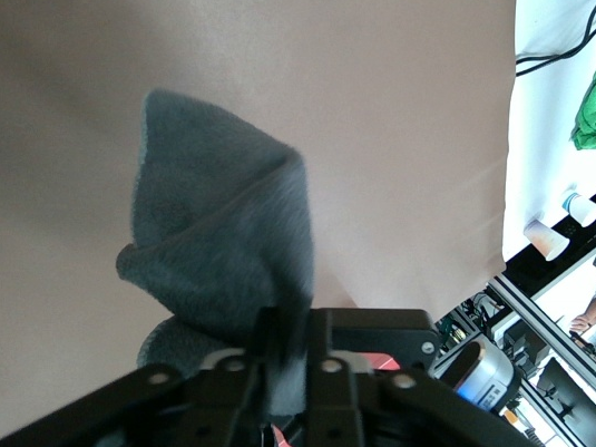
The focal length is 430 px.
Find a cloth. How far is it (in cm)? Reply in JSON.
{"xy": [224, 237], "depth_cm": 14.1}
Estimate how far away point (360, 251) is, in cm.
74.0
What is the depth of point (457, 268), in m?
1.01
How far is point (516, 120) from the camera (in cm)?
74.7
